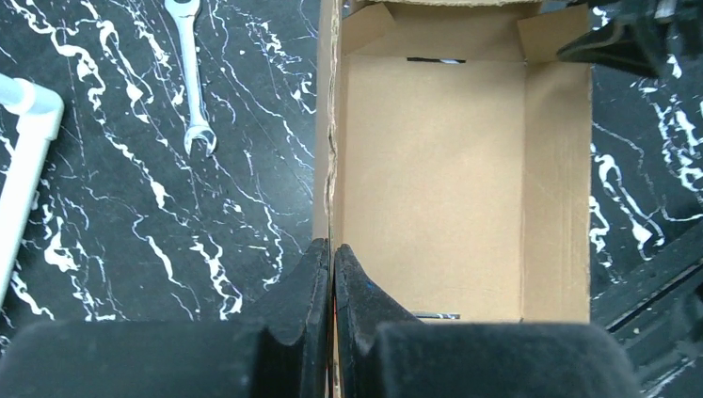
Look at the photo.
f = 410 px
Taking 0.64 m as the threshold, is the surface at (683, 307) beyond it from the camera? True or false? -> False.
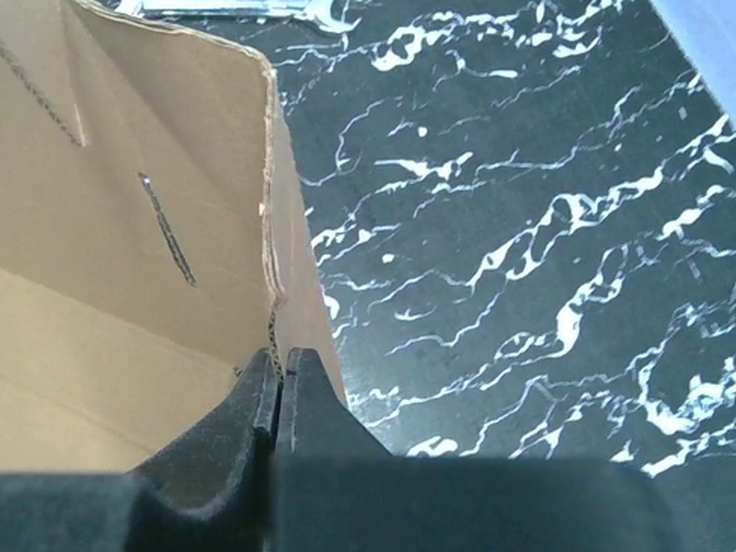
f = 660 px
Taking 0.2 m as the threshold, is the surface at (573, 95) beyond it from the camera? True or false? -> True.
